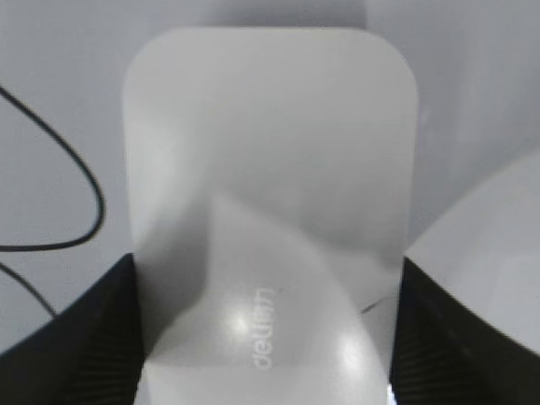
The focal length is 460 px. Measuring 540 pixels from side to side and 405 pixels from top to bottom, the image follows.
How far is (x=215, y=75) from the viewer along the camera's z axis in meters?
0.09

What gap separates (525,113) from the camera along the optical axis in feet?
0.38

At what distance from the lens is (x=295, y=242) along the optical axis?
101 mm

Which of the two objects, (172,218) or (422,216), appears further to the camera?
(422,216)

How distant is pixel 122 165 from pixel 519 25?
10.5 centimetres

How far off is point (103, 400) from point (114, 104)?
0.228ft

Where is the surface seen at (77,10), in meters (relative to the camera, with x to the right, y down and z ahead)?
(-0.045, -0.045, 0.107)

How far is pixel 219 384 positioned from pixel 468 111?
91 mm

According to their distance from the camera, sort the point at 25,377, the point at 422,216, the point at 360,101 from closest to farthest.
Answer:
the point at 25,377
the point at 360,101
the point at 422,216

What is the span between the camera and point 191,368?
11.1cm

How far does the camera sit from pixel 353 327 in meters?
0.11

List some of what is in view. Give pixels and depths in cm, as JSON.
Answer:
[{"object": "eraser", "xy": [267, 213], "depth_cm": 10.0}]

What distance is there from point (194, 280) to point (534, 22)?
0.10 metres

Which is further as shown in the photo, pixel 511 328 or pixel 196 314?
pixel 511 328

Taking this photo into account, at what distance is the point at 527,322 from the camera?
0.14 m

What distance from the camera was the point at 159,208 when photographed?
101 mm

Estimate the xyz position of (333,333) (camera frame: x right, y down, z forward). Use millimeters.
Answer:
(15, 30, 106)

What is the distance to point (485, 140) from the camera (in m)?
0.12
